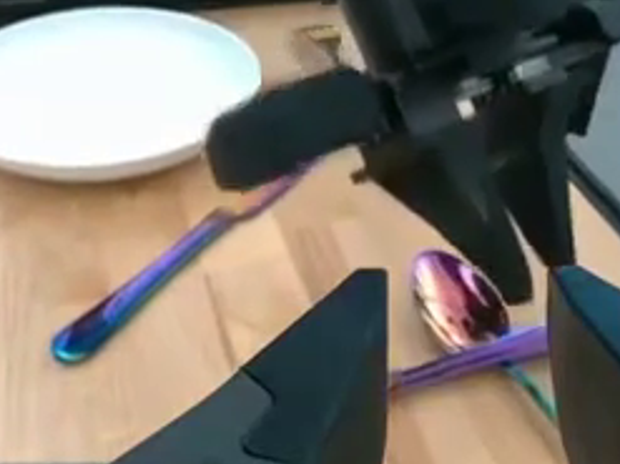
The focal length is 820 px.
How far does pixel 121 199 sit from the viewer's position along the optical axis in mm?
472

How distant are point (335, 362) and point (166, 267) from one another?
360 mm

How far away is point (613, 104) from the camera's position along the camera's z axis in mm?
2066

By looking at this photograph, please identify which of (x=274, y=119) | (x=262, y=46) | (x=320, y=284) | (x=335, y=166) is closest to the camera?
(x=274, y=119)

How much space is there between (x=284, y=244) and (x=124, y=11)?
25.0 centimetres

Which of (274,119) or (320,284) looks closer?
(274,119)

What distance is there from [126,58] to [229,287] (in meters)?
0.230

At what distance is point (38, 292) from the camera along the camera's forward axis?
0.417 m

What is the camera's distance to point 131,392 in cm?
37.2

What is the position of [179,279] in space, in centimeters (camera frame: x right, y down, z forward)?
(-6.4, 2.3, 42.5)

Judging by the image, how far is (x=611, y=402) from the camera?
0.085 m

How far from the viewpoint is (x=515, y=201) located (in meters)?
0.314

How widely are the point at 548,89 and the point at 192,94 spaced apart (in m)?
0.298

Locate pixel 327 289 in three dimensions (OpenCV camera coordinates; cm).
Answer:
(1.0, 2.9, 42.0)

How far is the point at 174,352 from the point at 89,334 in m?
0.041

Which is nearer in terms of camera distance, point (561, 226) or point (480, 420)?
point (561, 226)

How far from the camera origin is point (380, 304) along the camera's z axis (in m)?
0.091

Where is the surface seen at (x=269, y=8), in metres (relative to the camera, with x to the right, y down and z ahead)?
(-0.032, -0.183, 0.660)

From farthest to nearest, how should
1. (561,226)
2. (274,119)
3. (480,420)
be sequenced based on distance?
(480,420) → (561,226) → (274,119)

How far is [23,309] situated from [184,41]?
24.2cm

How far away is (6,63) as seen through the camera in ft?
1.805

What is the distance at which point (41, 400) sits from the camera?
0.369 metres
